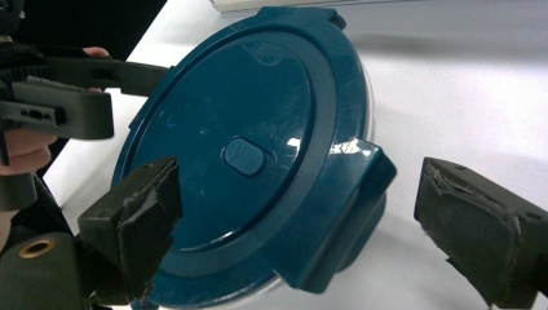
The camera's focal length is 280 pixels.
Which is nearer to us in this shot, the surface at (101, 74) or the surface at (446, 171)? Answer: That's the surface at (446, 171).
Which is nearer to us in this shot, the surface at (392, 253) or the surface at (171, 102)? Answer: That's the surface at (392, 253).
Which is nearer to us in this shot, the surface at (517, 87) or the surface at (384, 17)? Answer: That's the surface at (517, 87).
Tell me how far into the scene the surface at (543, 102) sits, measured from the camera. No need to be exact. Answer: Approximately 125 mm.
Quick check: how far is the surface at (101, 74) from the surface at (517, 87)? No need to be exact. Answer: 242 mm
